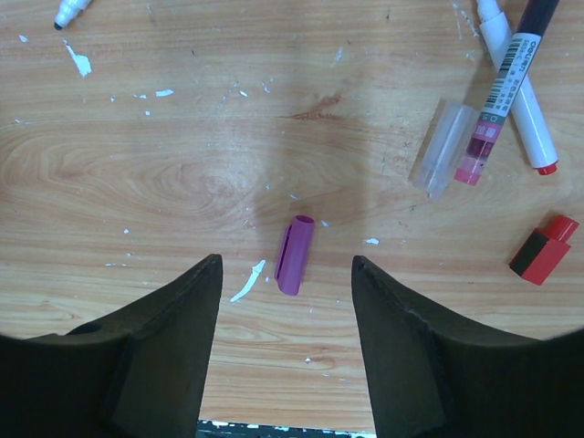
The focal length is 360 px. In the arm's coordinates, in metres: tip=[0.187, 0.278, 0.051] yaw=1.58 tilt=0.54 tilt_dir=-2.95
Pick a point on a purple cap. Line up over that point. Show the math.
Purple cap: pixel (290, 265)
Where the gripper would land: (284, 232)
Error right in the picture: about 0.004 m
Error up in the picture: about -0.015 m
Picture right, in the arm's axes = (cos(yaw), sin(yaw)) = (cos(1.58), sin(1.58)) = (-0.009, 1.000)
Picture up, in the arm's axes = (-sin(yaw), cos(yaw)) = (-1.000, -0.009)
Move = error right * picture right + error up * picture up = 0.004 * (-0.009, 1.000) + (-0.015) * (-1.000, -0.009) = (0.015, 0.004) m
Target = tip + move = (0.187, 0.278) + (0.015, 0.004) = (0.202, 0.282) m
Distance to move = sqrt(0.015^2 + 0.004^2) = 0.016 m
Lined up before moving (within 0.02 m)? 0.016 < 0.02, so yes
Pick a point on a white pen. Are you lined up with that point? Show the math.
White pen: pixel (61, 22)
Where the gripper would land: (284, 232)
Error right in the picture: about -0.099 m
Error up in the picture: about 0.097 m
Picture right, in the arm's axes = (cos(yaw), sin(yaw)) = (cos(1.58), sin(1.58)) = (-0.009, 1.000)
Picture up, in the arm's axes = (-sin(yaw), cos(yaw)) = (-1.000, -0.009)
Move = error right * picture right + error up * picture up = -0.099 * (-0.009, 1.000) + 0.097 * (-1.000, -0.009) = (-0.096, -0.100) m
Target = tip + move = (0.187, 0.278) + (-0.096, -0.100) = (0.091, 0.178) m
Distance to move = sqrt((-0.096)^2 + (-0.100)^2) = 0.139 m
Lined up (within 0.02 m)? 0.139 >= 0.02, so no
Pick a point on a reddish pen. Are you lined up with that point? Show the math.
Reddish pen: pixel (538, 14)
Where the gripper would land: (284, 232)
Error right in the picture: about 0.095 m
Error up in the picture: about 0.095 m
Picture right, in the arm's axes = (cos(yaw), sin(yaw)) = (cos(1.58), sin(1.58)) = (-0.009, 1.000)
Picture up, in the arm's axes = (-sin(yaw), cos(yaw)) = (-1.000, -0.009)
Move = error right * picture right + error up * picture up = 0.095 * (-0.009, 1.000) + 0.095 * (-1.000, -0.009) = (-0.096, 0.094) m
Target = tip + move = (0.187, 0.278) + (-0.096, 0.094) = (0.091, 0.372) m
Distance to move = sqrt((-0.096)^2 + 0.094^2) = 0.134 m
Lined up (within 0.02 m)? 0.134 >= 0.02, so no
